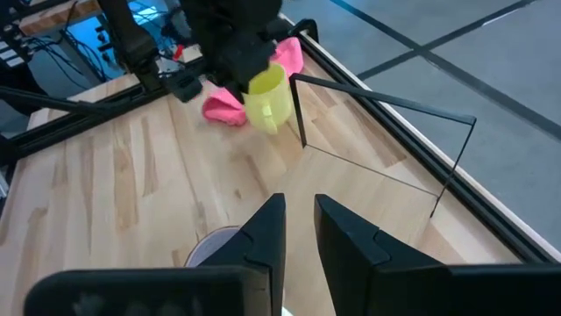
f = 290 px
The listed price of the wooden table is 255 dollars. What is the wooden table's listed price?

255 dollars

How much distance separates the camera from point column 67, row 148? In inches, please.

25.8 inches

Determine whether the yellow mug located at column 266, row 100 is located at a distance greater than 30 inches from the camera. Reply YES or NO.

NO

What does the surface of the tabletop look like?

It is light wood made of joined strips in varying tan and brown shades, with visible grain.

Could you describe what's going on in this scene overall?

A black robotic arm is near a yellow mug above a light wooden tabletop, with something pink just behind it. A thin black frame stands on the table, and the dark jaws of a gripper fill the bottom of the view. Beyond the table edge is a grey floor with dark lines.

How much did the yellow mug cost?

Can't tell from the photo.

